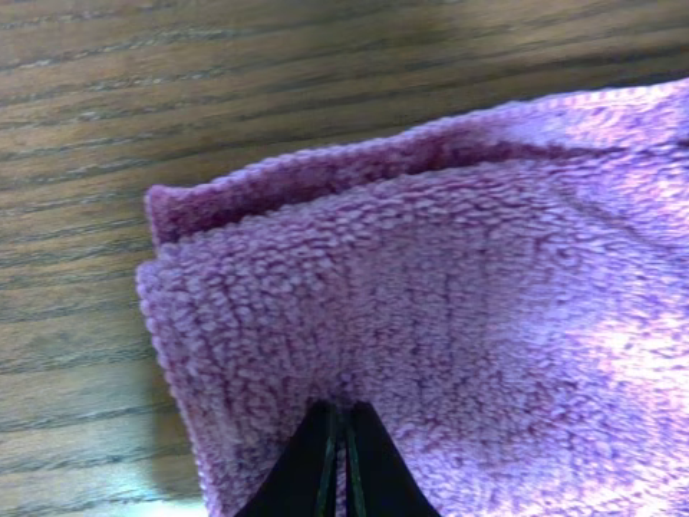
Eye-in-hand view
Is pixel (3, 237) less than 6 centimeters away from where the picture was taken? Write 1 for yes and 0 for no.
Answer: 0
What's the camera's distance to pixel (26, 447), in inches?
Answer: The estimated depth of pixel (26, 447) from the camera is 3.9 inches.
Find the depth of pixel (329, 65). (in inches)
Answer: From where the picture was taken, pixel (329, 65) is about 4.0 inches away.
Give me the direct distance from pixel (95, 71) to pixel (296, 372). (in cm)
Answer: Pixel (95, 71) and pixel (296, 372) are 7.5 centimeters apart.
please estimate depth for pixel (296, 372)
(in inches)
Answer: Pixel (296, 372) lies at roughly 3.5 inches from the camera.
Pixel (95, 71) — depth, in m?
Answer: The distance between the lens and pixel (95, 71) is 0.097 meters.
